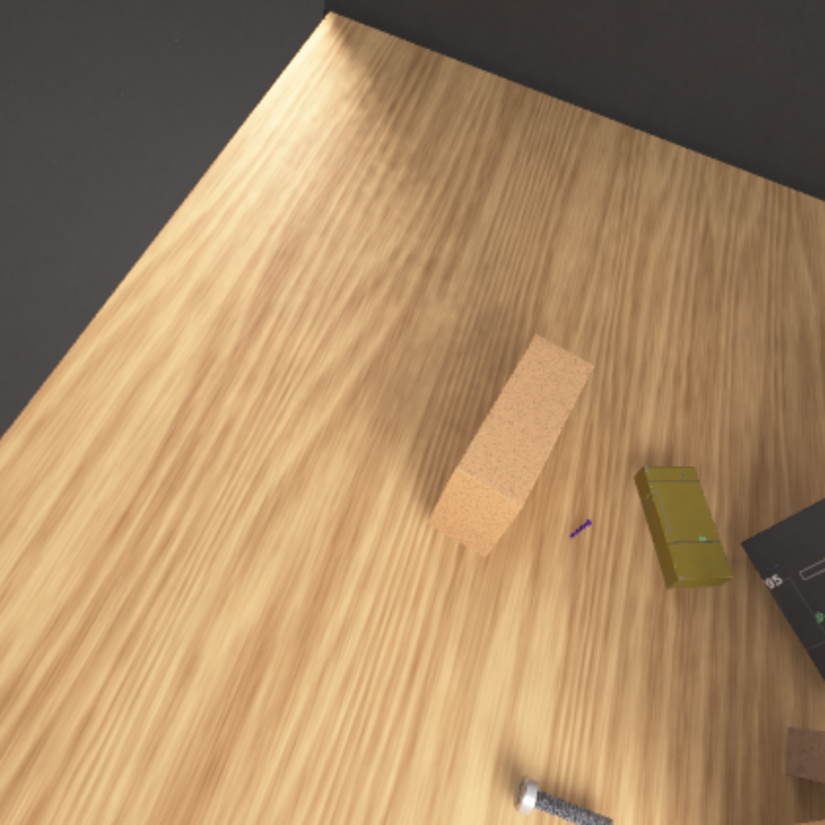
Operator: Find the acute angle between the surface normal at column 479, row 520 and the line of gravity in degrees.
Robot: 90
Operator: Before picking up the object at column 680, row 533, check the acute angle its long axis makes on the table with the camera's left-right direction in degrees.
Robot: 84
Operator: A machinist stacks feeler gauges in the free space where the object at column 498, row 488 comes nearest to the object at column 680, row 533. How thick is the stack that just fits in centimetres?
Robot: 7.1
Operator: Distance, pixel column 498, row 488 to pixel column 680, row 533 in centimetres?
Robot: 16.6
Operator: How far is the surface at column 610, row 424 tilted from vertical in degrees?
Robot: 90
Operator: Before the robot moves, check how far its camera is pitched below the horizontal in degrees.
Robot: 55
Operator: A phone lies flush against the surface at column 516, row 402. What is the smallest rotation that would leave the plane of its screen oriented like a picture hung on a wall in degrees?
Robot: 90
